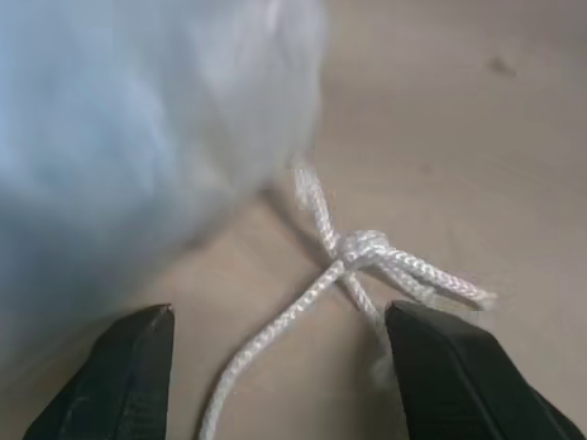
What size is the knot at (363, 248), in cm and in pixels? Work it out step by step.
Real size: about 1.1 cm
Edges: (338, 255), (387, 242)
Size in pixels = sqrt((387 - 338)^2 + (255 - 242)^2) = 51 px
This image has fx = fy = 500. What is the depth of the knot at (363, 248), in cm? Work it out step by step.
Distance from the camera = focal length * real size / size in pixels = 500 * 1.1 / 51 = 10.8 cm
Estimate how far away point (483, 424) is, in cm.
6.4
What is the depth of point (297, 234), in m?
0.116
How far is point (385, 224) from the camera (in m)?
0.111
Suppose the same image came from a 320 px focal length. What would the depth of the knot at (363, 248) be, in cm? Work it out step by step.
Distance from the camera = focal length * real size / size in pixels = 320 * 1.1 / 51 = 6.9 cm
